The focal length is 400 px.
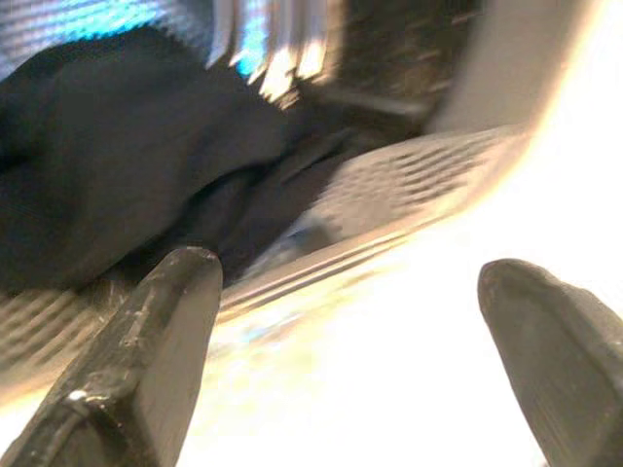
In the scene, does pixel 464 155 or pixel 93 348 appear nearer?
pixel 93 348

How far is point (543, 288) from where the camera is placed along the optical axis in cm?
7.8

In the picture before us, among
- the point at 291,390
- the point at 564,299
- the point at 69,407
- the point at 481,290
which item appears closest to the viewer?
the point at 69,407

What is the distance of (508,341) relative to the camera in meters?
0.088

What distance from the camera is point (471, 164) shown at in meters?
0.196

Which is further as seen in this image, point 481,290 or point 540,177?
point 540,177

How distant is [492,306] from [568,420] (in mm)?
32

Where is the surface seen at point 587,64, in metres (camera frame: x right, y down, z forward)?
(0.132, -0.081, 0.191)

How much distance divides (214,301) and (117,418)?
0.045 meters

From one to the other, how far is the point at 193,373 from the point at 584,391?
69 millimetres

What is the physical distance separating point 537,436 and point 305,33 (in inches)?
21.80

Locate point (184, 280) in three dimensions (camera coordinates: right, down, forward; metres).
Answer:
(-0.025, 0.009, 0.076)

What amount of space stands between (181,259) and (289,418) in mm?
88

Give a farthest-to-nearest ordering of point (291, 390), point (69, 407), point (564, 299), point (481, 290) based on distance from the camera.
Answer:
point (291, 390) → point (481, 290) → point (564, 299) → point (69, 407)

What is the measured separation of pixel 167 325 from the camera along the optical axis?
65mm

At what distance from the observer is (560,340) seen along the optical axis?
0.224 ft

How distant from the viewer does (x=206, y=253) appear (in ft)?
0.313

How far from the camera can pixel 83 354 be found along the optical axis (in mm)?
65

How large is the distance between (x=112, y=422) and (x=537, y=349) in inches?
2.91

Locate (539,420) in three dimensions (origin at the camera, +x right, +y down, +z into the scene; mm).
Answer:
(44, 37, 77)

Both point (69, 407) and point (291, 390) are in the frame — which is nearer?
point (69, 407)

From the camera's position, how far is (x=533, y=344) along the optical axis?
0.254ft

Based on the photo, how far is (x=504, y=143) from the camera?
0.655 feet
